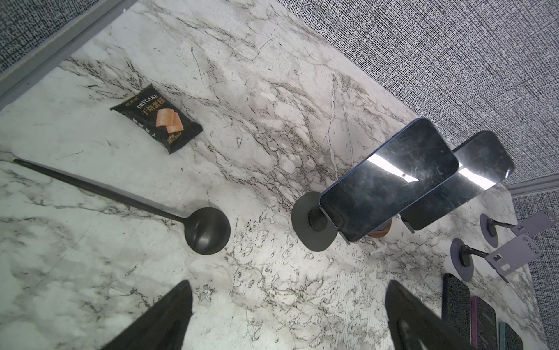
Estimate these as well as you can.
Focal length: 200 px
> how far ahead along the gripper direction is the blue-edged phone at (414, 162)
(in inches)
5.2 inches
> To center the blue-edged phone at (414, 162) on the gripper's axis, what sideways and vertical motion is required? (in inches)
Right: 5.4 inches; up: 0.3 inches
